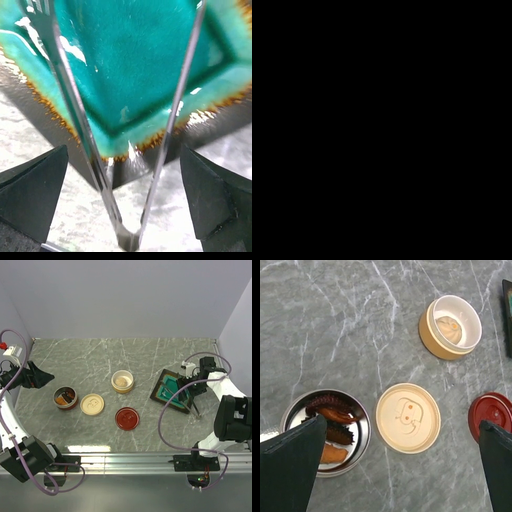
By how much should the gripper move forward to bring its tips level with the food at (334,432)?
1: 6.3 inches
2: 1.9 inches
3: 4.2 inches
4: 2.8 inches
3
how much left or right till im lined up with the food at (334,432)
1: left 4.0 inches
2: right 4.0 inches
1
